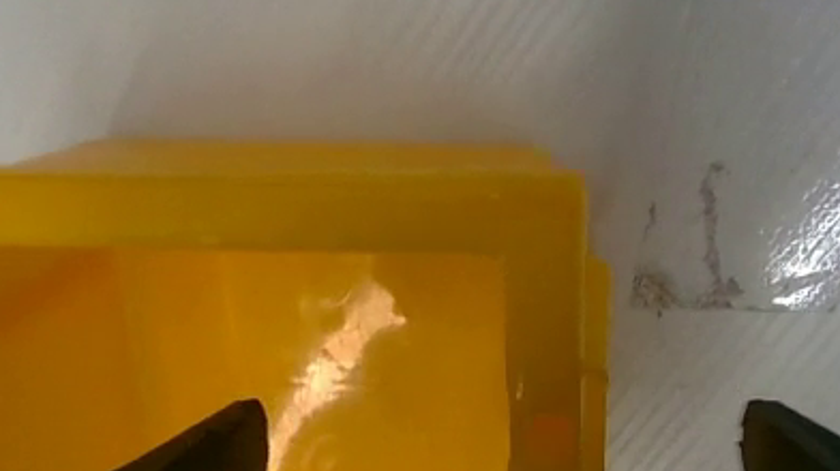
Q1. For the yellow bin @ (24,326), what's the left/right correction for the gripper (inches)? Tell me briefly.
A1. 4.0 inches left or so.

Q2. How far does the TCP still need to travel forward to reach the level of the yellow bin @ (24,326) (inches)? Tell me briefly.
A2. Estimated 1.0 inches.

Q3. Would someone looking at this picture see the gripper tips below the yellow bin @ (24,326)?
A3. Yes.

